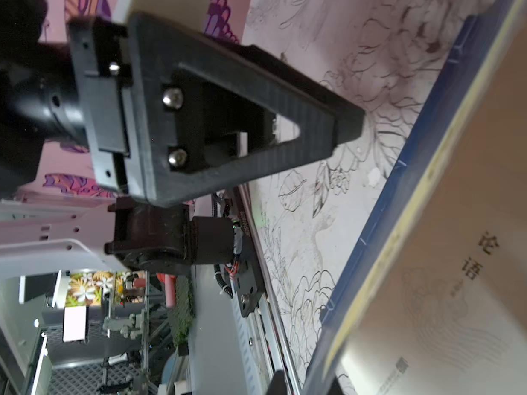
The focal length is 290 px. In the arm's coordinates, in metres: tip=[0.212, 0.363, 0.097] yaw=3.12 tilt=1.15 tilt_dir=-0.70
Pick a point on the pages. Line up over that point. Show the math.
Pages: pixel (520, 237)
Spot straight below the gripper: (457, 345)
Offset right in the picture ≈ 0.031 m
Offset up in the picture ≈ 0.047 m
Picture right, in the arm's axes = (cos(yaw), sin(yaw)) = (cos(3.12), sin(3.12)) = (-1.000, 0.022)
Picture up, in the arm's axes = (-sin(yaw), cos(yaw)) = (-0.022, -1.000)
Move = offset right * picture right + offset up * picture up = 0.031 * (-1.000, 0.022) + 0.047 * (-0.022, -1.000) = (-0.032, -0.046) m
Target = tip + move = (0.212, 0.363) + (-0.032, -0.046) = (0.180, 0.317) m
Distance to move = sqrt((-0.032)^2 + (-0.046)^2) = 0.056 m
Lined up to begin with (within 0.02 m)? 0.056 >= 0.02, so no
